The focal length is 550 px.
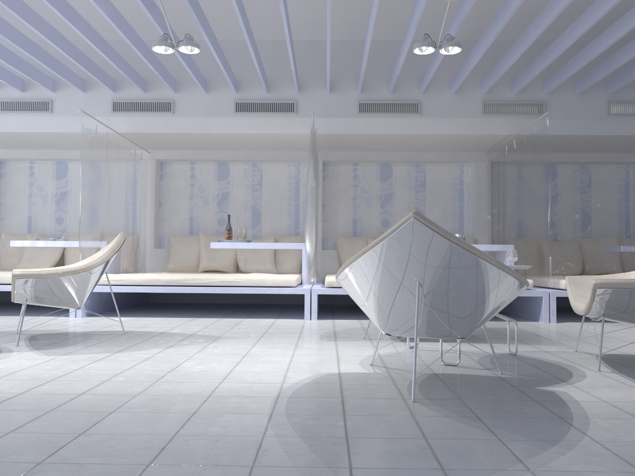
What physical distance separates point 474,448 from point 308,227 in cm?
377

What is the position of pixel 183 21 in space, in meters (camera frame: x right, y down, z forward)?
(-1.41, -2.29, 5.82)

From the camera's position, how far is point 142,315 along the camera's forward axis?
213 inches

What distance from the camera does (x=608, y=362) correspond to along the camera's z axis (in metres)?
3.05

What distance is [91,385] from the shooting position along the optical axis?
2375 mm

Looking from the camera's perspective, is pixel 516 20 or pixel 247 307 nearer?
pixel 516 20

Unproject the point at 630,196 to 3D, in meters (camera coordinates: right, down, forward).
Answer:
(4.18, -0.56, 7.33)

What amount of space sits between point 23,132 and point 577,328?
6.14 m

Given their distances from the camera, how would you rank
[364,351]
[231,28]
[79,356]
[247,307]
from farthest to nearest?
1. [247,307]
2. [231,28]
3. [364,351]
4. [79,356]

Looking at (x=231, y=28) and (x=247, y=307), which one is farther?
(x=247, y=307)

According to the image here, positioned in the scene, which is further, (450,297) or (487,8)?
(487,8)

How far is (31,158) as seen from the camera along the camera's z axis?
7.32m

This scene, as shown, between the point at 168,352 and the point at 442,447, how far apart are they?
2.07m

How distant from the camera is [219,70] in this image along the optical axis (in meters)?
6.28

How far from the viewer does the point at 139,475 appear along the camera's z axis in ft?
4.55

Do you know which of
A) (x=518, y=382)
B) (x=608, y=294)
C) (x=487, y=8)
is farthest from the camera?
(x=487, y=8)

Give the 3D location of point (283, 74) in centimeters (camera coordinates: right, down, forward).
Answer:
(-39, -187, 627)

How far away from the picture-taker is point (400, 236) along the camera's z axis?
224cm

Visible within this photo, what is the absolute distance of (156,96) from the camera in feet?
20.6

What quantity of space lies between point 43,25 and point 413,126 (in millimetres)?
3788

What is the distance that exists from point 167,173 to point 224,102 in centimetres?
167

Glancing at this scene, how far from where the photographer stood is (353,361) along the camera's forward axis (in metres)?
3.03

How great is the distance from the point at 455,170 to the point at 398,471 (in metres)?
6.36
